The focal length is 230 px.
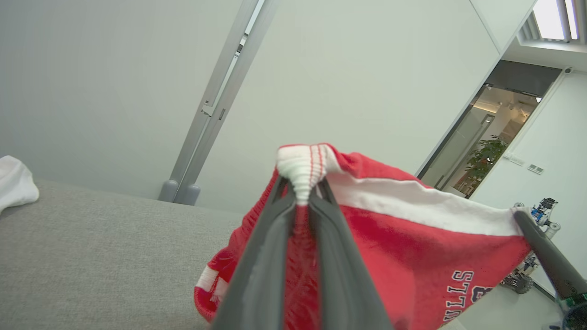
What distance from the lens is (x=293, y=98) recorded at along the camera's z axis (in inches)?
27.79

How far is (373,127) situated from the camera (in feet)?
2.919

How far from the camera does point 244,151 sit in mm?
729

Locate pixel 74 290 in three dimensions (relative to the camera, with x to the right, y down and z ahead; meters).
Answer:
(-0.218, 0.126, 0.218)

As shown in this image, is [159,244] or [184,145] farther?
[184,145]

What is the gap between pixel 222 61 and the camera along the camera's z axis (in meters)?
0.584

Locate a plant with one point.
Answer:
(484,155)

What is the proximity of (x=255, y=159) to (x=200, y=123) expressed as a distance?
0.676 feet

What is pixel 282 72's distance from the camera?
2.153 feet

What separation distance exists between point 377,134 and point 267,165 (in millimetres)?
466

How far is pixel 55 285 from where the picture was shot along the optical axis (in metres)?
0.213

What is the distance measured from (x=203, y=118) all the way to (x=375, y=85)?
1.957 feet

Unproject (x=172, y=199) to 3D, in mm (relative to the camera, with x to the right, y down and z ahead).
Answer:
(-373, 106, 701)

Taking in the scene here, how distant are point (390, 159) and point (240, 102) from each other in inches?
27.89

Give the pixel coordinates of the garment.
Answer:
(392,248)

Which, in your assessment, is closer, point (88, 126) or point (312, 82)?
point (88, 126)

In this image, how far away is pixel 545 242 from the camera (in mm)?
208

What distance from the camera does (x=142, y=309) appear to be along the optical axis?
0.236 metres

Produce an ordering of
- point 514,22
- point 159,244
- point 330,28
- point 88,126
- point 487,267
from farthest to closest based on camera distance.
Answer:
1. point 514,22
2. point 330,28
3. point 88,126
4. point 159,244
5. point 487,267
